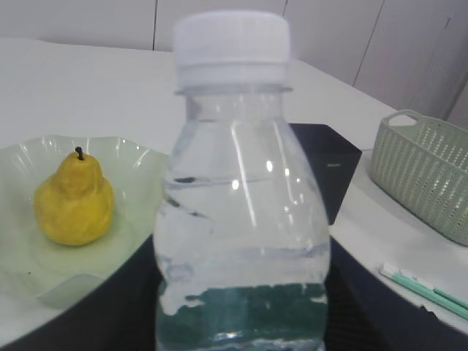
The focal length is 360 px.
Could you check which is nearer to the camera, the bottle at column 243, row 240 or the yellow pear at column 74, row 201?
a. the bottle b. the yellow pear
a.
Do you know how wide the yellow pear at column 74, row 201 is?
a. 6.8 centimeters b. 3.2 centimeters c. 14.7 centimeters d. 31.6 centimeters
a.
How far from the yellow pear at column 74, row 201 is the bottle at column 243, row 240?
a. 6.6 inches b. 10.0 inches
b.
